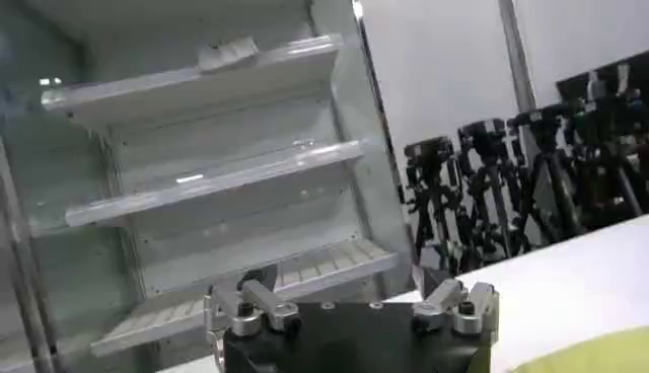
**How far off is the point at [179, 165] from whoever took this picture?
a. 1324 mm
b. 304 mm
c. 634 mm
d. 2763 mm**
a

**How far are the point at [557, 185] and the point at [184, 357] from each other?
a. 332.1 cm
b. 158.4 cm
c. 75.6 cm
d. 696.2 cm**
b

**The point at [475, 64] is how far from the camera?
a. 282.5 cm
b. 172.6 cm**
b

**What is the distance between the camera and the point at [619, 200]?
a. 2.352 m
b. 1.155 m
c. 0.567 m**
b

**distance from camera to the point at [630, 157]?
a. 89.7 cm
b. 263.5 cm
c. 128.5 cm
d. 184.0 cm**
c

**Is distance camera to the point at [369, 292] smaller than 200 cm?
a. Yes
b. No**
a

